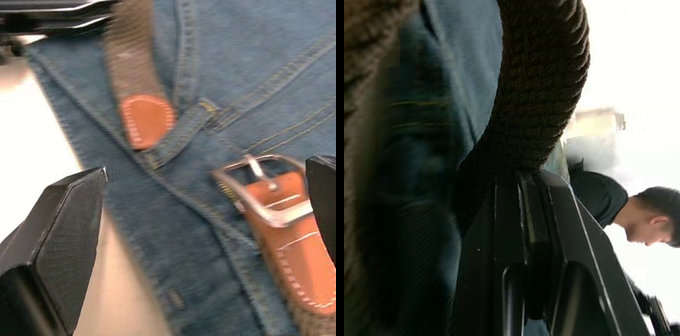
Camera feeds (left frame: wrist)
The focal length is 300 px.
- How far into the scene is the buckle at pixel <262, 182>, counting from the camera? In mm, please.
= 132
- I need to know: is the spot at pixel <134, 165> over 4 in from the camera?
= Yes
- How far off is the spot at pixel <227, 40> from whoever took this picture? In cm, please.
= 20.0
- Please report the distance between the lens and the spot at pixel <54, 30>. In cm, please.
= 18.6
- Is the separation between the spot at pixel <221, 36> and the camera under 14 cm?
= No
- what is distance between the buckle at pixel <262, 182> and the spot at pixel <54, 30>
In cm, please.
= 15.2
